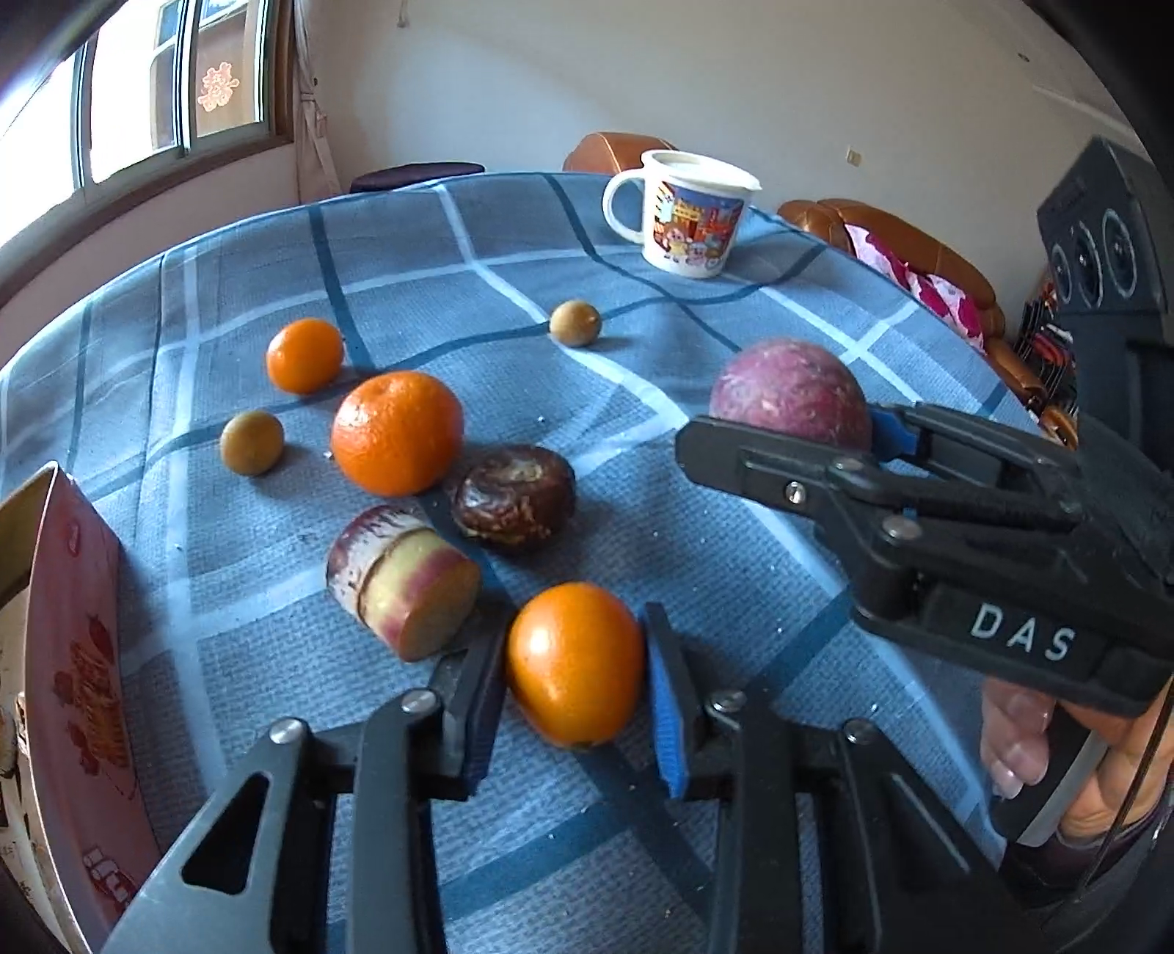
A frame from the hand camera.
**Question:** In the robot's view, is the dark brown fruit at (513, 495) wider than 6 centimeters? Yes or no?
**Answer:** No.

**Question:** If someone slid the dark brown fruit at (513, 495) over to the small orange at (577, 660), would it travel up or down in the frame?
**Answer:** Down.

